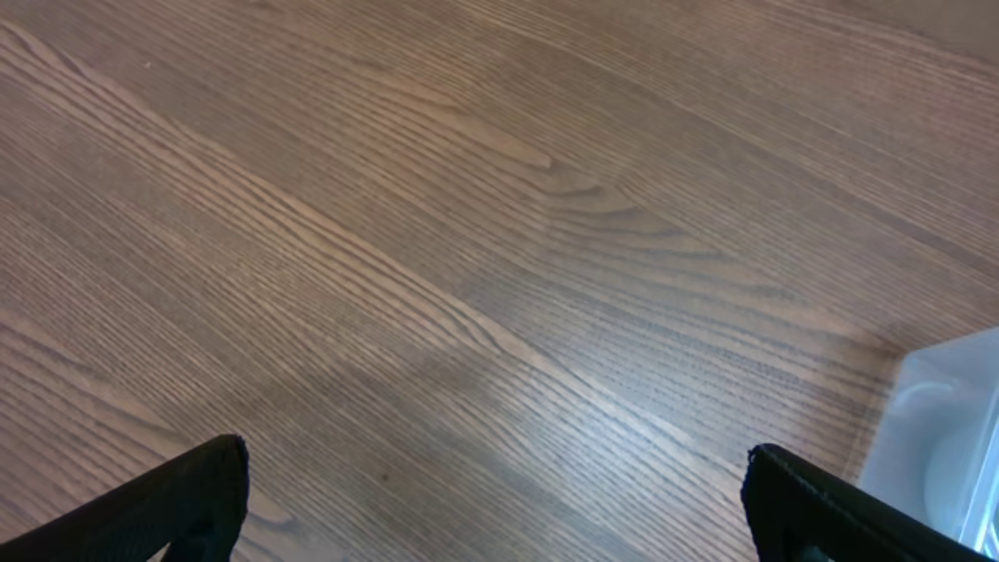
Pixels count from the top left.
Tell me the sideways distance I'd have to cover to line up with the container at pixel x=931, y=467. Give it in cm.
25.8 centimetres right
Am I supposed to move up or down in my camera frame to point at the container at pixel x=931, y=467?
down
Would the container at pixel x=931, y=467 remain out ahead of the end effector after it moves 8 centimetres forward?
yes
